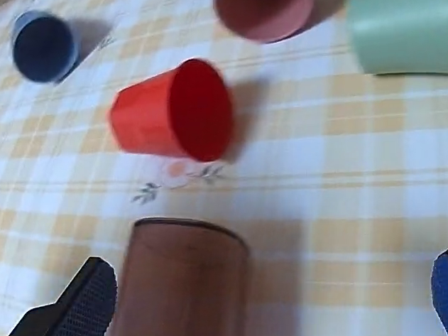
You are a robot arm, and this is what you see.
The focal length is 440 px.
would the red cup @ (179, 114) be more than 3 centimetres across
(yes/no) Answer: Yes
distance camera the red cup @ (179, 114)
Say it as you would aloud. Answer: Twenty-five centimetres
Need to know how long the red cup @ (179, 114) is before moving on. Say it as you would aloud. Answer: Eight centimetres
